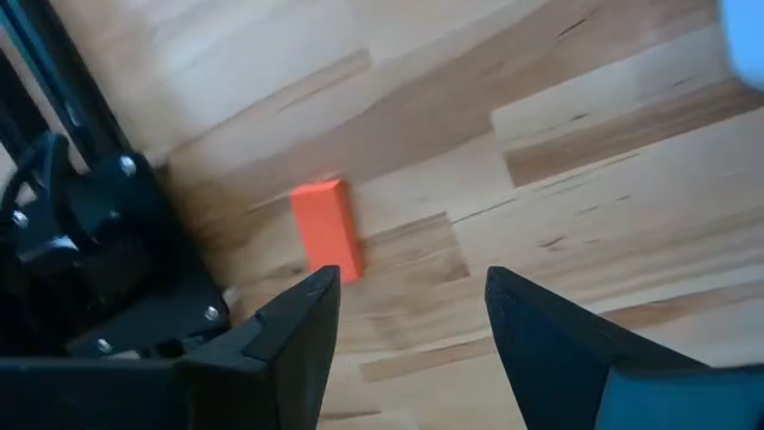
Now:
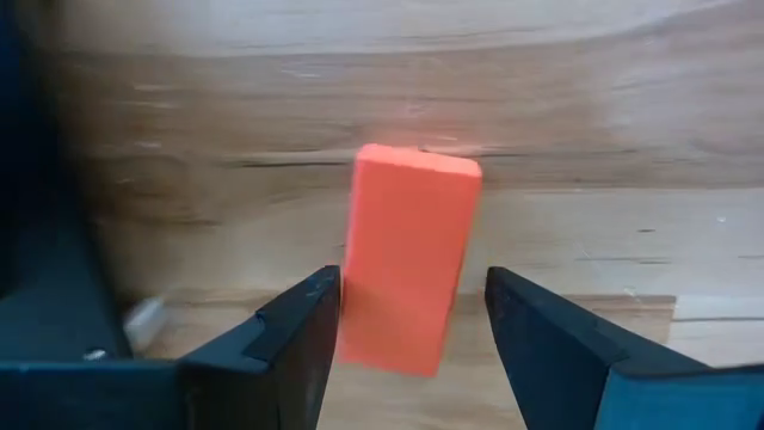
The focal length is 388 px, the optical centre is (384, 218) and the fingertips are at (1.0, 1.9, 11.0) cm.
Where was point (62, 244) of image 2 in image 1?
[187, 266]
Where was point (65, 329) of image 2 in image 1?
[198, 302]
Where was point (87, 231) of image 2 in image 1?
[196, 258]
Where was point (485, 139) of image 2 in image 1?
[337, 168]
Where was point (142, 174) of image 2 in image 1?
[211, 229]
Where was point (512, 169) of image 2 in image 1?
[353, 176]
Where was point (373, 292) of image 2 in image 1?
[319, 256]
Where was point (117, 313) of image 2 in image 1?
[216, 292]
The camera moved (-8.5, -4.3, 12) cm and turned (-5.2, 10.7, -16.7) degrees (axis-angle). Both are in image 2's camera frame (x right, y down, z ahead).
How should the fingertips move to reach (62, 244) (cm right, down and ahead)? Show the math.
Same point in image 1: (187, 266)
Lens distortion: small
Without the rotation = (187, 266) rotated by (5.2, -10.7, 16.7) degrees = (85, 157)
Disparity in y = 157 - 244 = -87 px
Pixels from centre = 157 - 218 = -61 px
Depth = (focal length * move down - pixels from centre * move ahead) / disparity = (388 * (-4.3) - (-61) * 12) / (-87) = (-1668.4 - (-732)) / (-87) = -936.4 / (-87) = 10.8 cm
Right of the camera = (x - centre x) * depth / focal length = (62 - 384) * 10.8 / 388 = -9.0 cm
Down from the camera = (y - centre y) * depth / focal length = (244 - 218) * 10.8 / 388 = 0.7 cm
From the fingertips = (right, down, depth) - fingertips = (-9.0, 0.7, 10.8) - (1.0, 1.9, 11.0) = (-10.0, -1.2, -0.2) cm
Would the fingertips close on that exact spot? no
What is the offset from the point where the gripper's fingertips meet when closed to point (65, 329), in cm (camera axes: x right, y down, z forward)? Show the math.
Same point in image 1: (198, 302)
Lens distortion: small
Without the rotation = (198, 302) rotated by (5.2, -10.7, 16.7) degrees = (88, 200)
Disparity in y = 200 - 329 = -129 px
Pixels from centre = 200 - 218 = -18 px
Depth = (focal length * move down - pixels from centre * move ahead) / disparity = (388 * (-4.3) - (-18) * 12) / (-129) = (-1668.4 - (-216)) / (-129) = -1452.4 / (-129) = 11.3 cm
Right of the camera ≈ -9.5 cm
Down from the camera ≈ 3.2 cm
From the fingertips = (right, down, depth) - fingertips = (-9.5, 3.2, 11.3) - (1.0, 1.9, 11.0) = (-10.5, 1.3, 0.3) cm
Would the fingertips close on that exact spot? no
